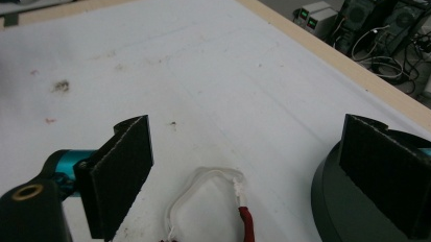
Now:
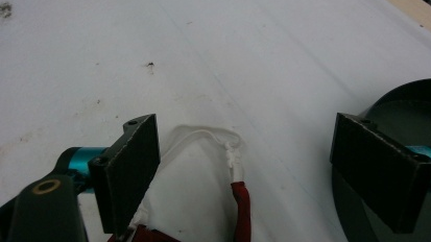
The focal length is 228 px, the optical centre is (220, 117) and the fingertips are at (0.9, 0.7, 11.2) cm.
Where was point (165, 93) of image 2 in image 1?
[185, 144]
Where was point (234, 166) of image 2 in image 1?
[240, 195]
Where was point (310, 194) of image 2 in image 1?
[296, 215]
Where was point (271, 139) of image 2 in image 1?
[265, 175]
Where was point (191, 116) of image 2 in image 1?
[206, 160]
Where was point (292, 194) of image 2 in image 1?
[283, 216]
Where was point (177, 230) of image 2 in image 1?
out of view
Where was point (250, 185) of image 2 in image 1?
[252, 210]
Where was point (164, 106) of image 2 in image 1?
[185, 154]
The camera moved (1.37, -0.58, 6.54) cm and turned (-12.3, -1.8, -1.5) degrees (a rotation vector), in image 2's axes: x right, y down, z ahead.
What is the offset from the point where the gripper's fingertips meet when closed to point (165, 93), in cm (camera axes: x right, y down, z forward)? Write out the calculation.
In image 1: (185, 144)
Lens distortion: small
Corrected for the turn = (185, 144) rotated by (12.3, 1.8, 1.5) degrees = (192, 94)
Shift in x = 192 − 165 = 27 px
Pixels from centre = 192 − 220 = -28 px
Depth = (focal length × move right − pixels from centre × move ahead) / shift = (228 × 1.37 − (-28) × 6.54) / 27 = (312.36 − (-183.12)) / 27 = 495.48 / 27 = 18.4 cm
Right of the camera = (x − centre x) × depth / focal length = (165 − 220) × 18.4 / 228 = -4.4 cm
Down from the camera = (y − centre y) × depth / focal length = (93 − 117) × 18.4 / 228 = -1.9 cm
From the fingertips = (right, down, depth) − fingertips = (-4.4, -1.9, 18.4) − (0.9, 0.7, 11.2) = (-5.3, -2.6, 7.2) cm
Between the fingers? no
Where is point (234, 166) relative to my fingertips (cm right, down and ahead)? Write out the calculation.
In image 1: (240, 195)
Lens distortion: small
Corrected for the turn = (240, 195) rotated by (12.3, 1.8, 1.5) degrees = (245, 144)
Shift in y = 144 − 166 = -22 px
Pixels from centre = 144 − 117 = 27 px
Depth = (focal length × move down − pixels from centre × move ahead) / shift = (228 × (-0.58) − 27 × 6.54) / (-22) = (-132.24 − 176.58) / (-22) = -308.82 / (-22) = 14.0 cm
Right of the camera = (x − centre x) × depth / focal length = (234 − 220) × 14.0 / 228 = 0.9 cm
Down from the camera = (y − centre y) × depth / focal length = (166 − 117) × 14.0 / 228 = 3.0 cm
From the fingertips = (right, down, depth) − fingertips = (0.9, 3.0, 14.0) − (0.9, 0.7, 11.2) = (0.0, 2.3, 2.8) cm
Between the fingers? no
